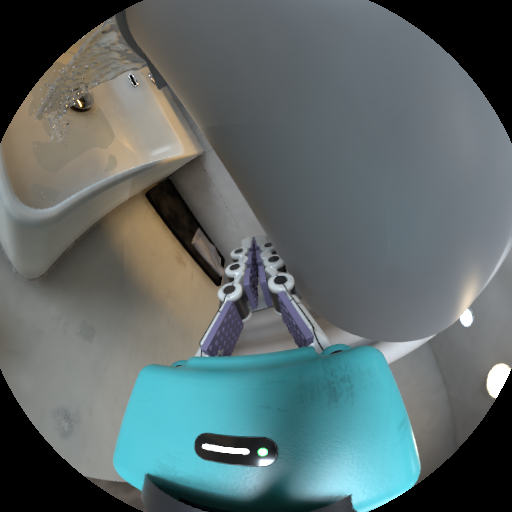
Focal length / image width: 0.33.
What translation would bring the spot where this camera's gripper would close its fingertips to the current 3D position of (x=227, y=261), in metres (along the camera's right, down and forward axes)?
(-0.102, 0.020, 0.435)

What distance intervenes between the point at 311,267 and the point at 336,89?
0.066m

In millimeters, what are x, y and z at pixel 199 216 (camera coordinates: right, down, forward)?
(-169, -118, 476)

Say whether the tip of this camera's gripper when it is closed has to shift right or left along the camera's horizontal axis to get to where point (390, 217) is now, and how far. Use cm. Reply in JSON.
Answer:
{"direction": "right", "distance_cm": 3.1}

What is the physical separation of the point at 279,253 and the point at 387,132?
0.283 feet

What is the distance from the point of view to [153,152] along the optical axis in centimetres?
24.0

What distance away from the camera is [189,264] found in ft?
1.277

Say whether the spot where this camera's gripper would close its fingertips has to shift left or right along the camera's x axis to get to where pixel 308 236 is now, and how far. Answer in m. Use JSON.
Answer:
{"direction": "right", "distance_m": 0.017}

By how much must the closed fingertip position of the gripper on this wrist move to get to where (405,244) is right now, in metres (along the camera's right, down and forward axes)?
(0.039, -0.002, -0.117)

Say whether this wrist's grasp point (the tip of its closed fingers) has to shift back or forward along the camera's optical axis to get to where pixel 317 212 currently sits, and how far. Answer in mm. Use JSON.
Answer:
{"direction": "back", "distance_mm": 103}

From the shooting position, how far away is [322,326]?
1.673 ft

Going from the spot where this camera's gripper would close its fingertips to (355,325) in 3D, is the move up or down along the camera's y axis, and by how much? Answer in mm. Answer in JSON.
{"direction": "down", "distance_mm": 41}

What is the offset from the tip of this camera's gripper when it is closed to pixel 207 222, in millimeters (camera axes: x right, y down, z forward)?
(-149, -100, 340)

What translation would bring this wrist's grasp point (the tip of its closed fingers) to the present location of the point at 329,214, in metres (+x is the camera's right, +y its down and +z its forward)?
(0.019, -0.011, -0.105)

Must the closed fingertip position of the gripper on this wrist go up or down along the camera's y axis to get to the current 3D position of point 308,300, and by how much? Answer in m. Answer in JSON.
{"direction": "down", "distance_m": 0.033}

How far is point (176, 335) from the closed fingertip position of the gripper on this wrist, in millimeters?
239

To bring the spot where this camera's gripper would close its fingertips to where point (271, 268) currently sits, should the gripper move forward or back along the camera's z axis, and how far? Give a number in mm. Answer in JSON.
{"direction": "back", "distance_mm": 43}

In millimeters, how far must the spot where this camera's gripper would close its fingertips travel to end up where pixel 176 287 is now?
245

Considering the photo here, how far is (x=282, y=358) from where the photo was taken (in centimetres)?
4.3

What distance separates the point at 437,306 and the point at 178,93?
0.153 metres
